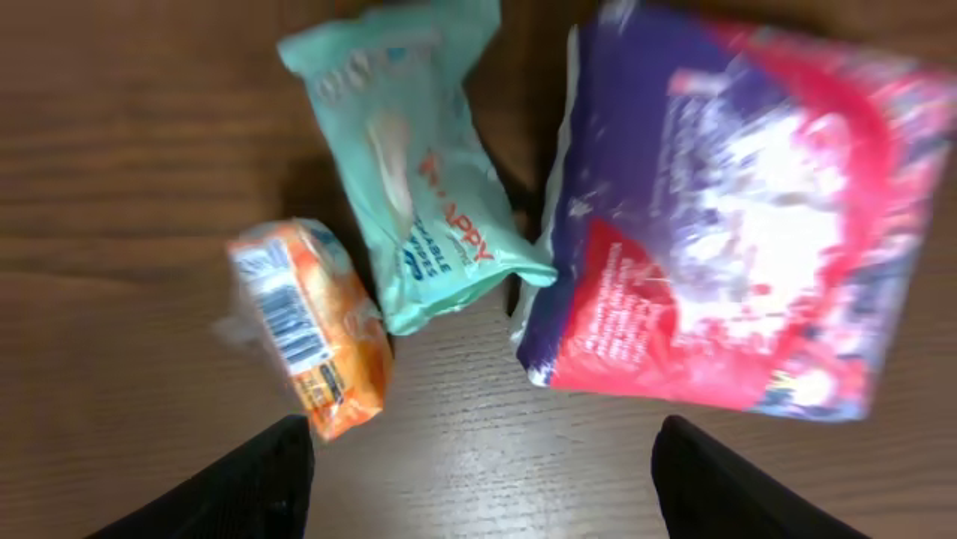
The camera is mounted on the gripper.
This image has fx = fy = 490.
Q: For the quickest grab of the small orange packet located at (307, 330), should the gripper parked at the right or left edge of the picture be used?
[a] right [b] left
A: [b] left
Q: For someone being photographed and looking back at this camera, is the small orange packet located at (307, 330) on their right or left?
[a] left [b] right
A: [b] right
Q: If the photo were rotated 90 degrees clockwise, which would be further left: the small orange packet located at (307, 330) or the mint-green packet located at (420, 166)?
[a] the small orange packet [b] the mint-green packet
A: [a] the small orange packet
